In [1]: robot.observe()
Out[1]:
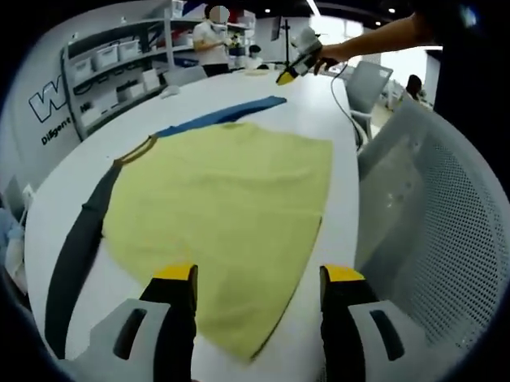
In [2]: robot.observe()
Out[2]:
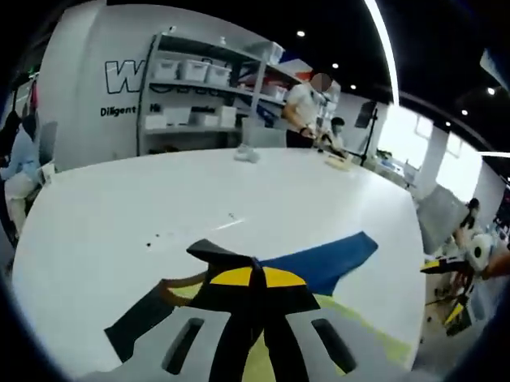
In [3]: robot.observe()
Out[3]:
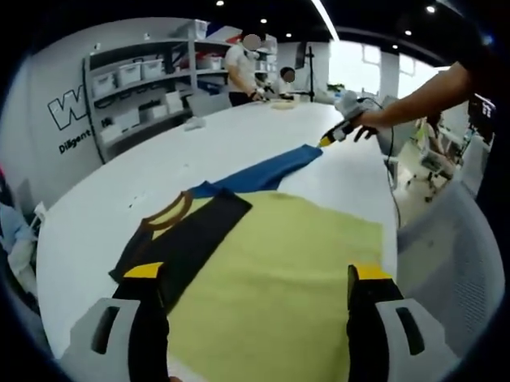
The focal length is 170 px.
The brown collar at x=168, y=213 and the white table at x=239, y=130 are 59 cm apart.
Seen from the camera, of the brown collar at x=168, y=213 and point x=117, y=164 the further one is point x=117, y=164.
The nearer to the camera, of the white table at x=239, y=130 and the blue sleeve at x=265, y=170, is the blue sleeve.
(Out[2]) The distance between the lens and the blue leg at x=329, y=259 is 35 cm.
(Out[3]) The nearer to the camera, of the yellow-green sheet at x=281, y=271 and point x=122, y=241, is the yellow-green sheet at x=281, y=271.
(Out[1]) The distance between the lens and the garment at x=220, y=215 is 20 cm.
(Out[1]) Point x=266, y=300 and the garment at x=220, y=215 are 11 cm apart.
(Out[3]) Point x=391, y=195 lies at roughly 34 cm from the camera.
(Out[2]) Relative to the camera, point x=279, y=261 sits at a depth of 33 cm.
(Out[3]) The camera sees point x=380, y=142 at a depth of 85 cm.
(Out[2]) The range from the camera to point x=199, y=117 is 209 cm.
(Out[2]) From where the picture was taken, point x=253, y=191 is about 61 cm away.
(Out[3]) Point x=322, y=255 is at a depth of 24 cm.
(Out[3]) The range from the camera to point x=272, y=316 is 17 cm.
